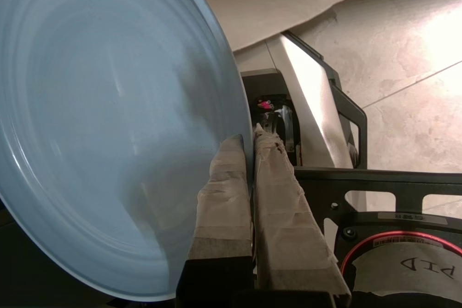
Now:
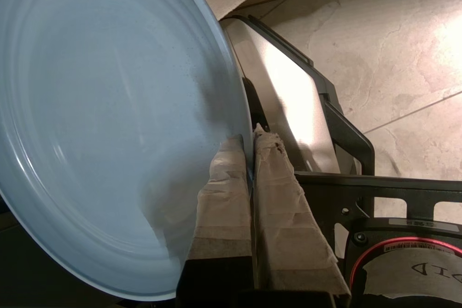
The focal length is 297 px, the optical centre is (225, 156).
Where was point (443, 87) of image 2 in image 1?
[416, 73]
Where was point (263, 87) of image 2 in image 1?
[288, 74]
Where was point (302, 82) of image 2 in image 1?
[316, 71]
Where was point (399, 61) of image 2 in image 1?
[384, 54]
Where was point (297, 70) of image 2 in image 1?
[312, 62]
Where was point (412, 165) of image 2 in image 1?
[394, 134]
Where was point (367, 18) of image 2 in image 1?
[360, 22]
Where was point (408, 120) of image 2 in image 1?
[391, 99]
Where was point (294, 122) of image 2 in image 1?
[311, 99]
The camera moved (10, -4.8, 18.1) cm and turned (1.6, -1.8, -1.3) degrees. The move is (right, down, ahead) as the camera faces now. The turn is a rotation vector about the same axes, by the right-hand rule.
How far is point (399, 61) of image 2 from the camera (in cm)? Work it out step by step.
Same point in image 1: (384, 54)
Lens distortion: small
Without the rotation = (384, 54) rotated by (-1.6, 1.8, 1.3) degrees = (397, 65)
Shift in y = 65 - 61 = 4 px, too small to triangulate
Depth ~ 55.6 cm
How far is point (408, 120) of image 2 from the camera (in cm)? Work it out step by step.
Same point in image 1: (391, 99)
Lens distortion: small
Without the rotation = (391, 99) rotated by (-1.6, 1.8, 1.3) degrees = (404, 111)
Shift in y = 111 - 120 = -9 px, too small to triangulate
Depth ~ 57.6 cm
